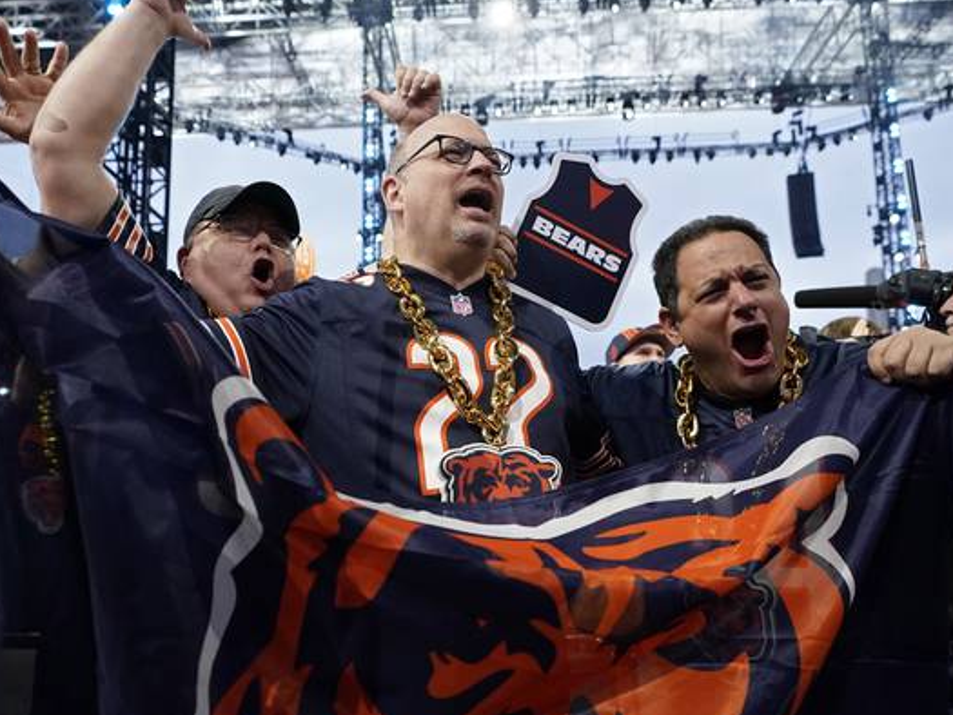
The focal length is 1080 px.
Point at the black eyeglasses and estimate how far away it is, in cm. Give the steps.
Location: (465, 153)
Edges: (416, 149), (514, 158)
Apparent size = sqrt((514 - 416)**2 + (158 - 149)**2) = 98 px
True size ~ 12.5 cm
Depth = focal length * true size / apparent size = 1080 * 12.5 / 98 = 137.8 cm
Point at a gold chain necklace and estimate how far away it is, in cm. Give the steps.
Location: (449, 360)
Edges: (392, 256), (503, 443)
Apparent size = sqrt((503 - 392)**2 + (443 - 256)**2) = 217 px
True size ~ 25.5 cm
Depth = focal length * true size / apparent size = 1080 * 25.5 / 217 = 126.9 cm
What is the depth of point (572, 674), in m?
1.01
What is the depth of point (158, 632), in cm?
91.4
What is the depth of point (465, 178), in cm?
135.8
